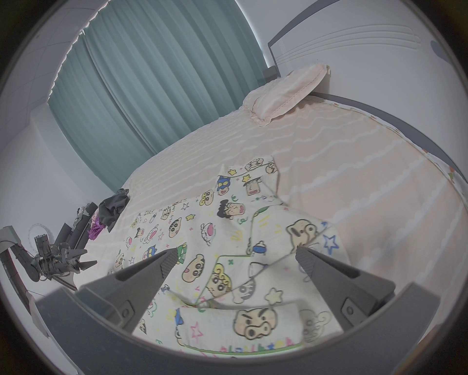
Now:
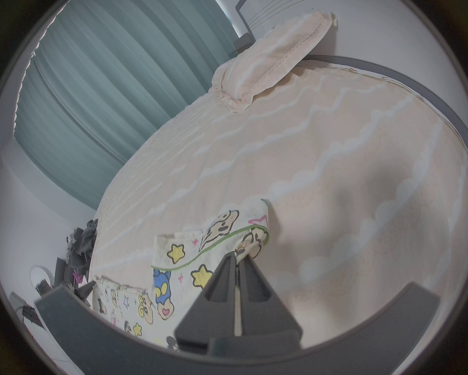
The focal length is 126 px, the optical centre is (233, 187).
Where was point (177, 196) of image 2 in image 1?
[227, 159]
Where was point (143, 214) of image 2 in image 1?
[199, 169]
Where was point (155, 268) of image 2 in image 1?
[221, 175]
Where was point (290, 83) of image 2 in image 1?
[294, 113]
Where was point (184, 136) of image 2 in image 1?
[225, 135]
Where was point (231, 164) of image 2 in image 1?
[257, 146]
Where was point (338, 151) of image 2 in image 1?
[300, 142]
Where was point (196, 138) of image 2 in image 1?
[236, 137]
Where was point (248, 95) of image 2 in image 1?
[268, 117]
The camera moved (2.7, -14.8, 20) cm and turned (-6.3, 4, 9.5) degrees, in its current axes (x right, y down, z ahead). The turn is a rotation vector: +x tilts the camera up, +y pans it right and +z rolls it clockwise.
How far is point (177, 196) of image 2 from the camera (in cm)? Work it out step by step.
In image 1: (227, 159)
Lens distortion: small
With the camera's turn undone = (227, 159) rotated by (6.3, -4, -9.5) degrees = (212, 146)
Parallax in y = 146 − 196 = -50 px
Pixels from centre = 146 − 187 = -41 px
Depth = (focal length × move down − pixels from centre × move ahead) ÷ parallax = (126 × (-14.8) − (-41) × 20) ÷ (-50) = (-1864.8 − (-820)) ÷ (-50) = -1044.8 ÷ (-50) = 20.9 cm
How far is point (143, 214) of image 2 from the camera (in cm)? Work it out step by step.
In image 1: (199, 169)
Lens distortion: too large to triangulate
Depth by eye ≈ 23.5 cm
